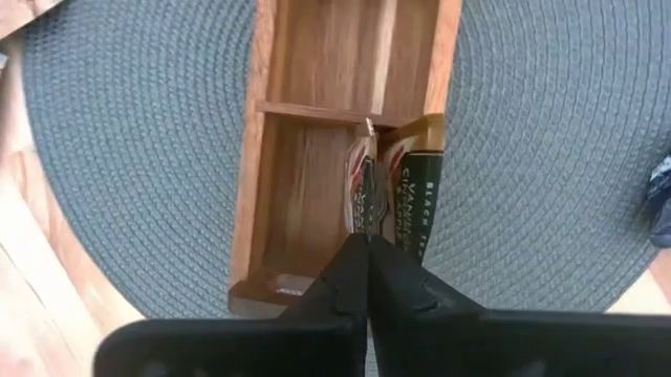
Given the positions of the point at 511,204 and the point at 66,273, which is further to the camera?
the point at 66,273

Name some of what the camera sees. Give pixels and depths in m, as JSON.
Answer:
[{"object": "dark-green-labelled sachet", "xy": [417, 199], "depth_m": 0.113}]

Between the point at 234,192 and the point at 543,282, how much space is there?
17.7cm

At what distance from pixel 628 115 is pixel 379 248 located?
0.544 feet

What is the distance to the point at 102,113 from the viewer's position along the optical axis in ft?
0.642

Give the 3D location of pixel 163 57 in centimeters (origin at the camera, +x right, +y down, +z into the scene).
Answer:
(-9.5, -7.5, 18.8)

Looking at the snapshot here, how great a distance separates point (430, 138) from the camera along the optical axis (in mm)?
114

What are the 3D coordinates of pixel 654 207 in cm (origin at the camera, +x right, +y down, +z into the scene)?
(16.1, 0.8, 16.9)

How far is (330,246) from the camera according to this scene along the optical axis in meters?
0.184

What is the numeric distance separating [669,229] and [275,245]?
0.617 feet

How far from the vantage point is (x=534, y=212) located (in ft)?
0.589

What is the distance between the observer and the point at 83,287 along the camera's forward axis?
21.0 centimetres

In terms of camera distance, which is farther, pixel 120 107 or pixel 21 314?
pixel 21 314

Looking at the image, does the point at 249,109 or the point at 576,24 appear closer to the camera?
the point at 249,109

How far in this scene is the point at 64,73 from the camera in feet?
0.639

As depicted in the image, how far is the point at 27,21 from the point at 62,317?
0.571 ft

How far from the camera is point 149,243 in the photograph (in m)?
0.201

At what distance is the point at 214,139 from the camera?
0.191 m
